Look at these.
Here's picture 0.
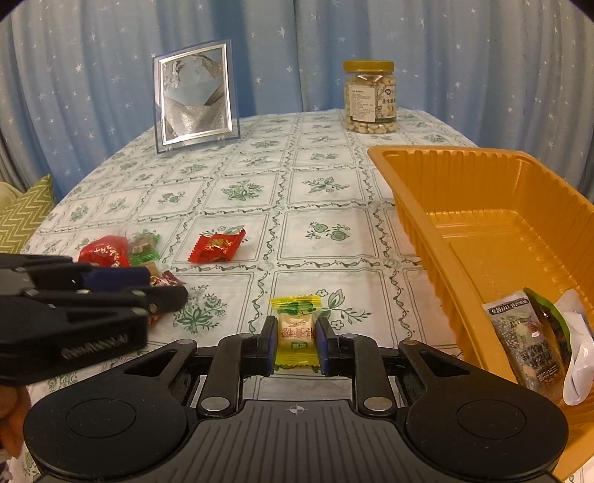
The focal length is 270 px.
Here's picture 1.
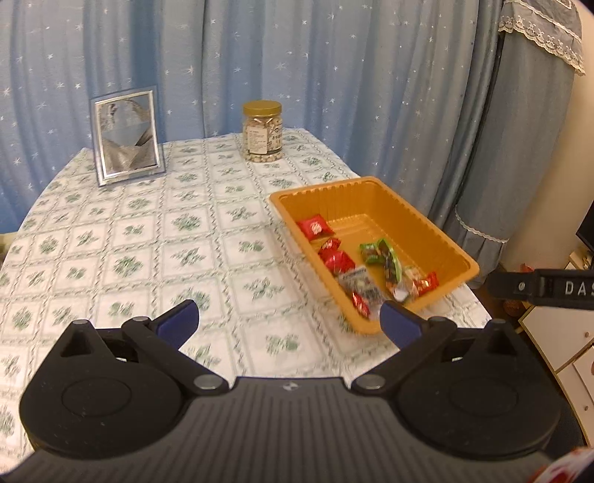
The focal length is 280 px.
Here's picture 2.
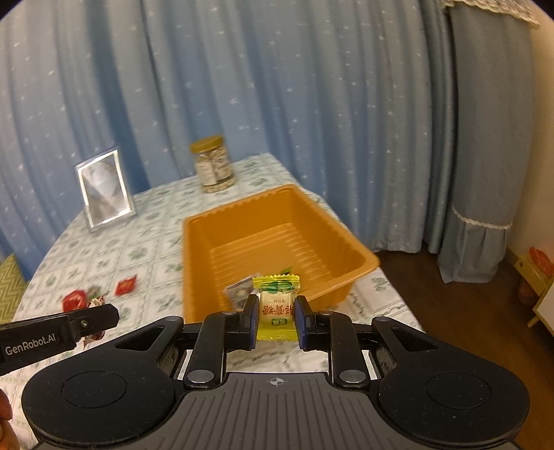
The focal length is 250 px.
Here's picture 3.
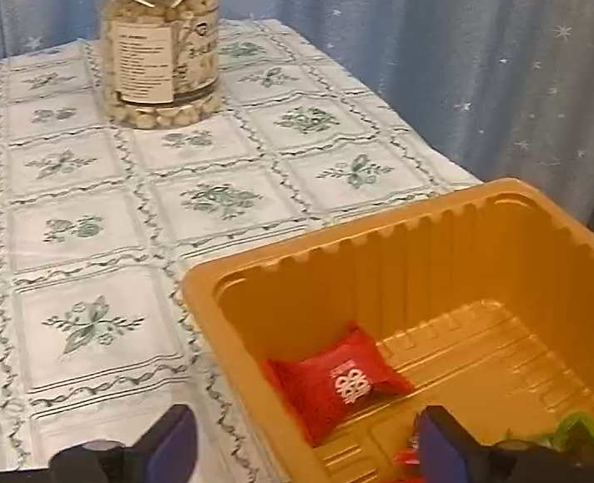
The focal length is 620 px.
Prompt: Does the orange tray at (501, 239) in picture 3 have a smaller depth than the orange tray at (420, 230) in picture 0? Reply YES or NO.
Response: NO

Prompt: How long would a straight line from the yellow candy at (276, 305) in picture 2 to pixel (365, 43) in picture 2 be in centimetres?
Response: 111.8 cm

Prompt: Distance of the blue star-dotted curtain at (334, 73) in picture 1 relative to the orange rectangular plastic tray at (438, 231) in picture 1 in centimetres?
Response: 77.3 cm

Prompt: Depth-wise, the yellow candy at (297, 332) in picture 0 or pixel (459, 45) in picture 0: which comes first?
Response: The yellow candy at (297, 332) in picture 0

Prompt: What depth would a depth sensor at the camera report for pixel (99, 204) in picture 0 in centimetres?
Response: 36.7 cm

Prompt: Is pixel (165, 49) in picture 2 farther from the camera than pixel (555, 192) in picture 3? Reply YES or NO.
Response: NO

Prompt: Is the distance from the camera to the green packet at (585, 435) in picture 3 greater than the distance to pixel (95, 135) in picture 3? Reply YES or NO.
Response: NO

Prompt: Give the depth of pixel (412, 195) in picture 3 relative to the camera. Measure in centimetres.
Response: 43.4 cm

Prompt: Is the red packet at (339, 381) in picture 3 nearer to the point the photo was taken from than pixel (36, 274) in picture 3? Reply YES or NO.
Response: YES

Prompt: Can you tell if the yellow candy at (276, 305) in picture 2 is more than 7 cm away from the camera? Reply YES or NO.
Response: YES

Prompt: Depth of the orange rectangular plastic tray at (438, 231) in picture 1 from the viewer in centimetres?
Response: 38.1 cm

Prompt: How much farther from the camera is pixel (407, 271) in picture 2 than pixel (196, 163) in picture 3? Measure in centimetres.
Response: 85.3 cm

